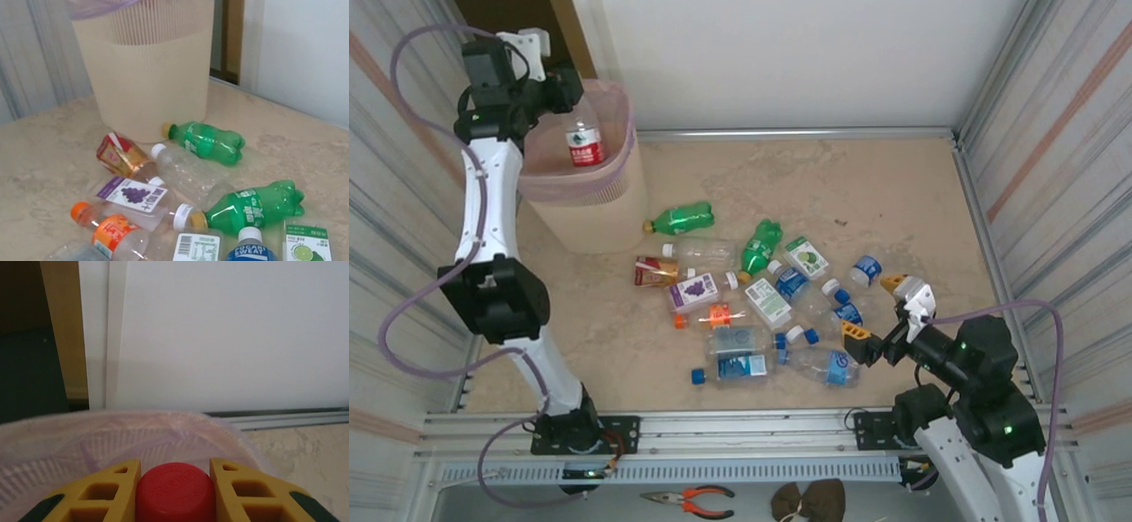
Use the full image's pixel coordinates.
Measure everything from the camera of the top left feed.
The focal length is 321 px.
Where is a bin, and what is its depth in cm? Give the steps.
Location: (145, 74)
Edges: (84, 61), (209, 61)
Size in pixels = 209 - 84 = 125 px
Real size ~ 23.6 cm
Depth = focal length * real size / size in pixels = 321 * 23.6 / 125 = 60.6 cm
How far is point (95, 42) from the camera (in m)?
0.527
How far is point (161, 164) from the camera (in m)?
0.531
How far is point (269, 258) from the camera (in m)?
0.355
